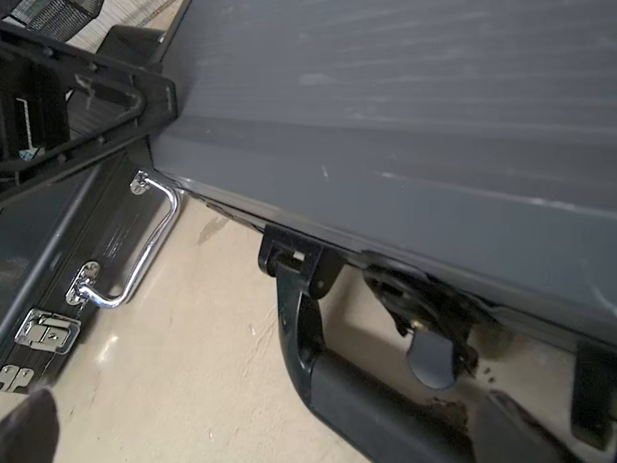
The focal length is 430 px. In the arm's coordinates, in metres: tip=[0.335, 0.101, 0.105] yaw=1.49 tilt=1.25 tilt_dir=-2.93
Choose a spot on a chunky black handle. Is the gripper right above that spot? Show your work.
Chunky black handle: at (379, 411)
Spot straight below the gripper: (425, 460)
Offset right in the picture ≈ -0.013 m
Offset up in the picture ≈ 0.015 m
Picture right, in the arm's axes = (cos(yaw), sin(yaw)) = (cos(1.49), sin(1.49)) = (0.081, 0.997)
Picture up, in the arm's axes = (-sin(yaw), cos(yaw)) = (-0.997, 0.081)
Move = offset right × picture right + offset up × picture up = -0.013 × (0.081, 0.997) + 0.015 × (-0.997, 0.081) = (-0.016, -0.012) m
Goal = tip + move = (0.335, 0.101) + (-0.016, -0.012) = (0.319, 0.089) m
Distance to move = √((-0.016)² + (-0.012)²) = 0.02000 m
Lined up (within 0.02 m)? 0.02000 ≥ 0.02, so no
